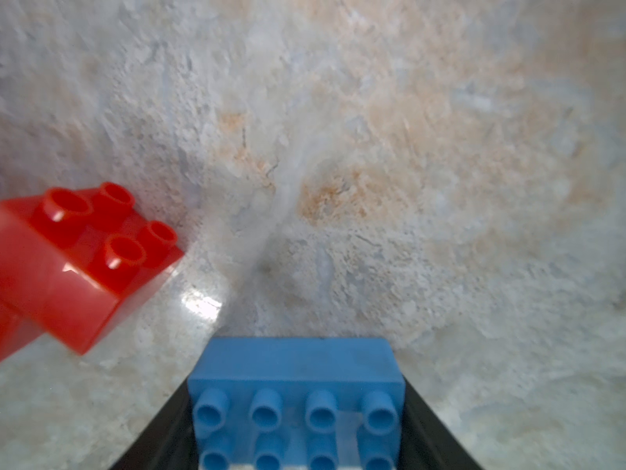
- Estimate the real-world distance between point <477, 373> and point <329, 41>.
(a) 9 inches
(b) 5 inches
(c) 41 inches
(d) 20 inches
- (b)
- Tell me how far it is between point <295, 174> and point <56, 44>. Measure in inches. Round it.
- 3 inches
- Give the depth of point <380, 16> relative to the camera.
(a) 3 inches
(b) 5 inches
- (a)
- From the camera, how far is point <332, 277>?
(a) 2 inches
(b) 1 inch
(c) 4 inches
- (c)
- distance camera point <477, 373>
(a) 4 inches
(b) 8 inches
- (a)
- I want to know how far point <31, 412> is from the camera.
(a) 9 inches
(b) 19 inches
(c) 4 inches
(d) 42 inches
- (c)
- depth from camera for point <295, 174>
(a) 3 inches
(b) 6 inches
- (a)
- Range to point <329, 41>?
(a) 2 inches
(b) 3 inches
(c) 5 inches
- (b)
